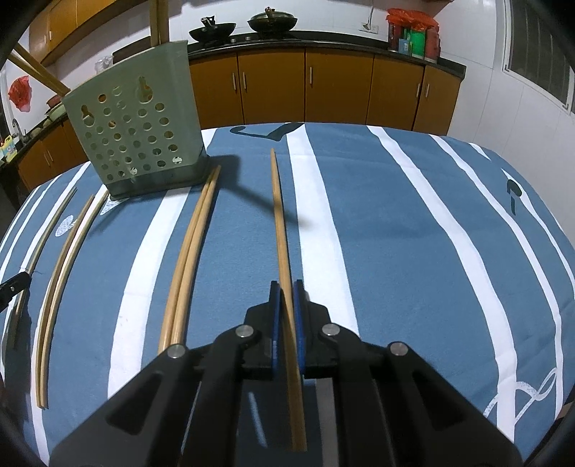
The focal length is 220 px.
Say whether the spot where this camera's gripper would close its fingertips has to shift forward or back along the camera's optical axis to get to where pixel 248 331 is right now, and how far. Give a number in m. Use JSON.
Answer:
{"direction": "back", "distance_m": 0.054}

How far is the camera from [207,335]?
115mm

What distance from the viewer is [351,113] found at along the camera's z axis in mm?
1239

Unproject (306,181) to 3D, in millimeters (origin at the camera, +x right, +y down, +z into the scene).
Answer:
(20, -51, 209)

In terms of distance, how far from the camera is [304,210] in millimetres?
182

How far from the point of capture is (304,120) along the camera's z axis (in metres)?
1.272

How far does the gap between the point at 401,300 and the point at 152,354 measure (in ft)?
0.535

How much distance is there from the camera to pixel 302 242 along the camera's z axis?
0.160 m

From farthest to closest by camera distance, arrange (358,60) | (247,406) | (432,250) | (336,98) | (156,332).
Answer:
(336,98)
(358,60)
(432,250)
(156,332)
(247,406)

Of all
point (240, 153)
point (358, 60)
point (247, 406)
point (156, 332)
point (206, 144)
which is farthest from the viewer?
point (358, 60)

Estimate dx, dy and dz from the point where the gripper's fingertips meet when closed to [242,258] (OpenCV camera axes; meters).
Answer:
(-0.031, -0.020, 0.022)

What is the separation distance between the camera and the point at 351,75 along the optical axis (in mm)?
1037

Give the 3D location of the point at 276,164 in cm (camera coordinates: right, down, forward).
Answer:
(-1.0, -7.5, 23.0)

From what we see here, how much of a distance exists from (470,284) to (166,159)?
11.51 inches

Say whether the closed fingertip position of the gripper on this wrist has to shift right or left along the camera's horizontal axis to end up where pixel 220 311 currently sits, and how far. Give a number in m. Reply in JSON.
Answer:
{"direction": "left", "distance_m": 0.041}

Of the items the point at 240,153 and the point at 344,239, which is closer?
the point at 344,239

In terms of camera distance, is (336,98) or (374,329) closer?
(374,329)

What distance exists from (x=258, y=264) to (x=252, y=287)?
1.8cm

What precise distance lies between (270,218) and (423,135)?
13.15 inches

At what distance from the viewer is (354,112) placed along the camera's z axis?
4.045ft

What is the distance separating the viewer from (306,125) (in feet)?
0.992

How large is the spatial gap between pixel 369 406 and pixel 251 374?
0.038 metres

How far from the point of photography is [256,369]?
6.0cm

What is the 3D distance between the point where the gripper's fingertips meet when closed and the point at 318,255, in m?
0.038

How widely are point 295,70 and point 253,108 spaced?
349mm

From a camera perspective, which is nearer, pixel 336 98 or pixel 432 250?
pixel 432 250

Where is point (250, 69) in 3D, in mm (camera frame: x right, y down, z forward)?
(-205, -939, 987)
